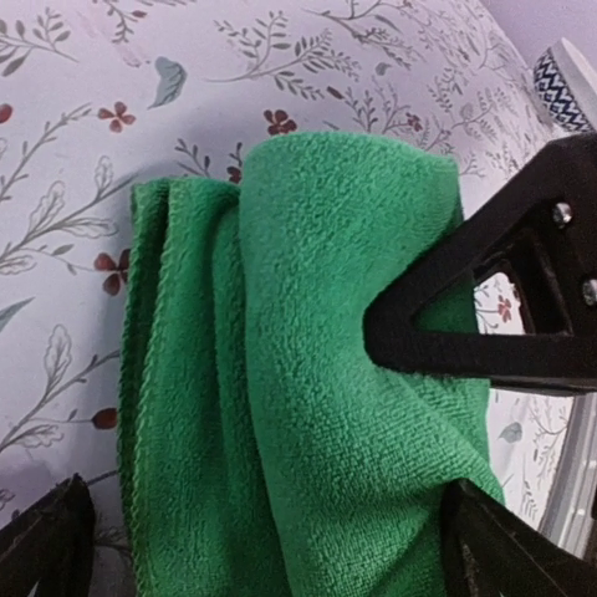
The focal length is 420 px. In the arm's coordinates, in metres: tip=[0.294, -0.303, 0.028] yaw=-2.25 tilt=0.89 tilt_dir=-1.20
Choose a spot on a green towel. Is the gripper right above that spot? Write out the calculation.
Green towel: at (286, 465)
Spot straight below the gripper: (266, 507)
Offset right in the image ≈ -0.002 m
Offset up in the image ≈ 0.012 m
Image right, in the arm's axes = (cos(yaw), sin(yaw)) = (cos(-2.25), sin(-2.25)) = (-0.628, -0.778)
Image up, in the arm's axes = (-sin(yaw), cos(yaw)) = (0.778, -0.628)
Move = offset right × image right + offset up × image up = -0.002 × (-0.628, -0.778) + 0.012 × (0.778, -0.628) = (0.011, -0.006) m
Target = tip + move = (0.294, -0.303) + (0.011, -0.006) = (0.305, -0.309) m
Length of the move = √(0.011² + (-0.006)²) = 0.013 m
Lined up (within 0.02 m)? 0.013 < 0.02, so yes
